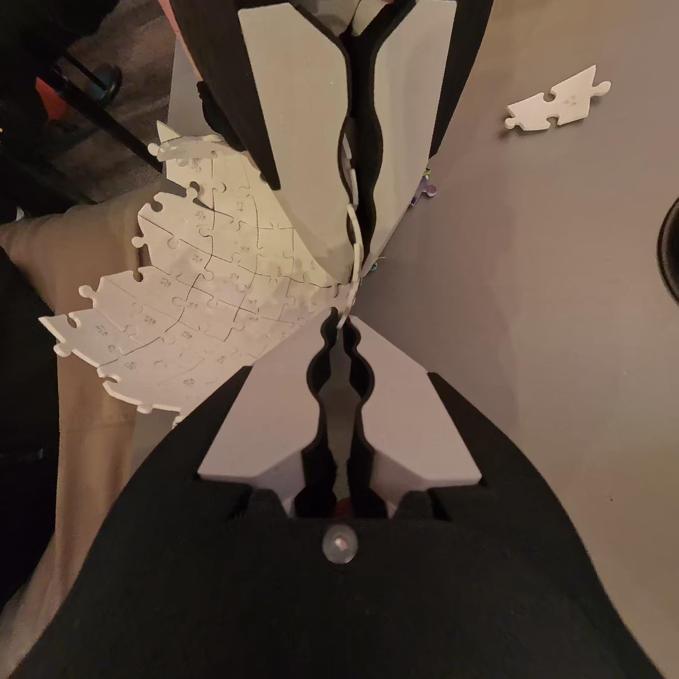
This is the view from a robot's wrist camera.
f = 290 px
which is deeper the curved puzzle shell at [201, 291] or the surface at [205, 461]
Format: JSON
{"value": "curved puzzle shell at [201, 291]"}
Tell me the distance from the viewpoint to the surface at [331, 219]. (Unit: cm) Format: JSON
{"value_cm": 11.1}
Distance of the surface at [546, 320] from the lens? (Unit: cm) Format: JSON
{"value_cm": 14.1}
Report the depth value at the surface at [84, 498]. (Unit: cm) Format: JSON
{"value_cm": 22.4}
